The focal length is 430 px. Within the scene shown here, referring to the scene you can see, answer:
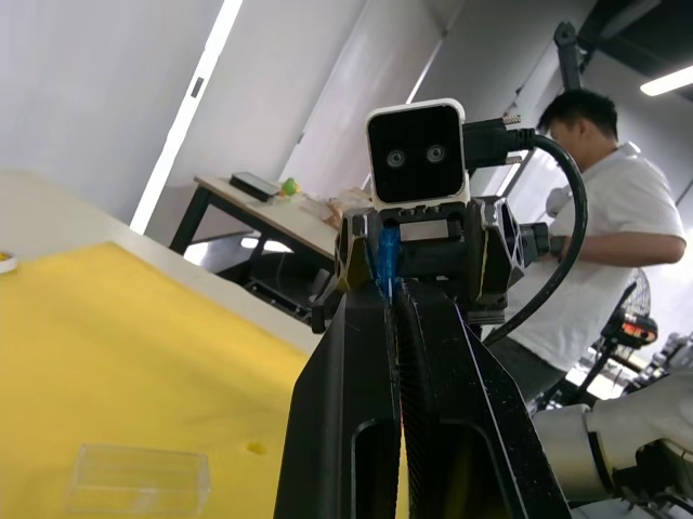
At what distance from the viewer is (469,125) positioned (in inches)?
7.71

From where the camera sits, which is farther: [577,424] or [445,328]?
[577,424]

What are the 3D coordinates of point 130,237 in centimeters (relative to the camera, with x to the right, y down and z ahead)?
(-34.8, -3.0, 67.4)

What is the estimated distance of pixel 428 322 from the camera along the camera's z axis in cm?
7.3

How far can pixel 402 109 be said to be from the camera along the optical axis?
188 mm

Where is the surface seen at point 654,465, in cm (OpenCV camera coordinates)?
(20.4, 14.0, 27.9)

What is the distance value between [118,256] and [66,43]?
644 mm

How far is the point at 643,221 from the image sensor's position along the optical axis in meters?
1.063

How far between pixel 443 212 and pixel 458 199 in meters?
0.022

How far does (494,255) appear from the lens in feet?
0.408

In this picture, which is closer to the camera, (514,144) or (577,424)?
(514,144)

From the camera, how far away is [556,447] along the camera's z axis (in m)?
0.323

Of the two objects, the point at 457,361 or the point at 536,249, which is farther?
the point at 536,249

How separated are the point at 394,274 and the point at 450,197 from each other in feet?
0.310

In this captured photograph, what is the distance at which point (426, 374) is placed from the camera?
0.063 metres

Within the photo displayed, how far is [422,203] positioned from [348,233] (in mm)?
74

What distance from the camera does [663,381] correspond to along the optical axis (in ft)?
1.010

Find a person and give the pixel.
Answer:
[606,249]
